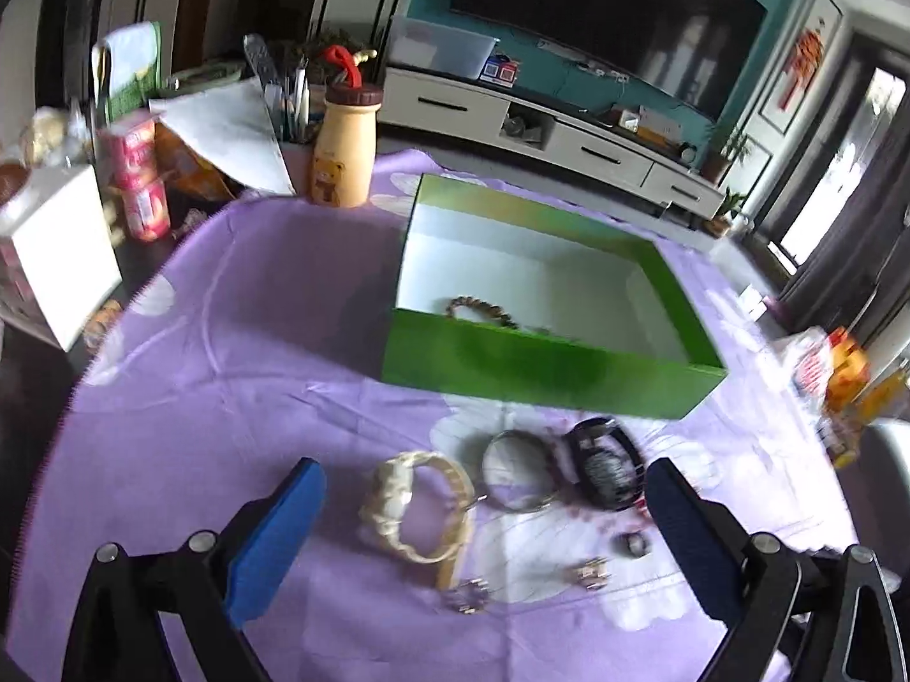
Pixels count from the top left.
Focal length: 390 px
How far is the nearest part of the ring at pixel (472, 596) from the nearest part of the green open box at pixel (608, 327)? Approximately 12.9 centimeters
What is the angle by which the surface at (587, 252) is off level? Approximately 88 deg
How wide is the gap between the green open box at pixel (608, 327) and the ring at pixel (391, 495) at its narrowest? Approximately 6.0 centimeters
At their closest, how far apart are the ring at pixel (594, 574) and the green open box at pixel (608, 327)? Approximately 11.9 centimeters
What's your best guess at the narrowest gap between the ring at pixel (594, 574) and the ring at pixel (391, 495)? Approximately 7.3 centimeters
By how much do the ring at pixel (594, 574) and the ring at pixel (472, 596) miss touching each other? Approximately 5.6 centimeters
